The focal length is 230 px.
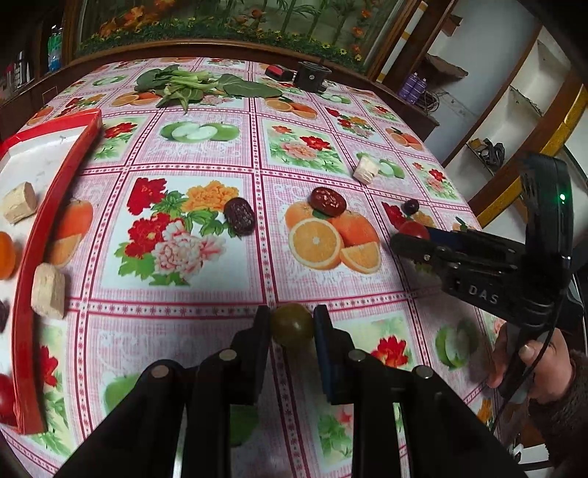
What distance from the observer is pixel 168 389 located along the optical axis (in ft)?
0.18

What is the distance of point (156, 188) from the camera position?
0.491ft

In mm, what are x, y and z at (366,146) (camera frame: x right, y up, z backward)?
(117, 164, -306)

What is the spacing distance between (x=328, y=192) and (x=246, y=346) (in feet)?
0.45

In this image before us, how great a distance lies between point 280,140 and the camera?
0.23m

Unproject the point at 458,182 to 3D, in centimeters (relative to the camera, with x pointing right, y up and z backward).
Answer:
(102.8, 43.2, -105.4)

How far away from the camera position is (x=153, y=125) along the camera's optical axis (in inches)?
7.44

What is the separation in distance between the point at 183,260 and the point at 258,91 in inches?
12.28

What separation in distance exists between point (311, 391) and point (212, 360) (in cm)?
7.0

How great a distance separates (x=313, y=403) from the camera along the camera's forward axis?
0.359 ft

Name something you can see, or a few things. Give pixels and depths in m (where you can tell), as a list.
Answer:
- red-rimmed white tray [58, 173]
- red tomato [6, 398]
- small green-brown tomato [292, 327]: 0.109 m
- red-black box [279, 71]: 0.358 m
- cloth [265, 245]: 0.156 m
- table [205, 294]: 0.125 m

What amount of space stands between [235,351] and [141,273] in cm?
8.2

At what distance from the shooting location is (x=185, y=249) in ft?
0.44

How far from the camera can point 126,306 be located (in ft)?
0.34

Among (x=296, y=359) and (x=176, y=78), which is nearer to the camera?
(x=296, y=359)

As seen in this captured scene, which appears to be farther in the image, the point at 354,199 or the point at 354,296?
the point at 354,199

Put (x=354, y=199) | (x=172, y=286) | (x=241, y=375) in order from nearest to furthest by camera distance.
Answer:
(x=241, y=375)
(x=172, y=286)
(x=354, y=199)

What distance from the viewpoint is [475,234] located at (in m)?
0.16
